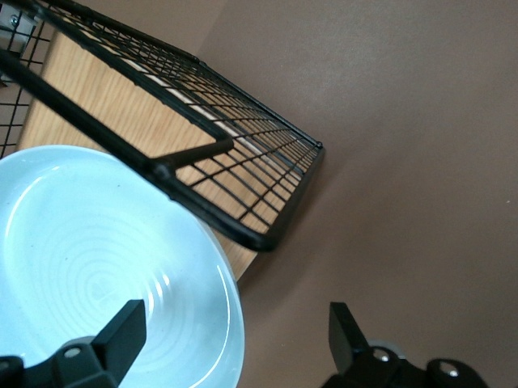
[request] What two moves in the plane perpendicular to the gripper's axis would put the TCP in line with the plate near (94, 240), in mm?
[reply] 85 millimetres left and 32 millimetres up
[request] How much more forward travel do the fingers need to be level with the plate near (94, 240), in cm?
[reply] 2.0 centimetres
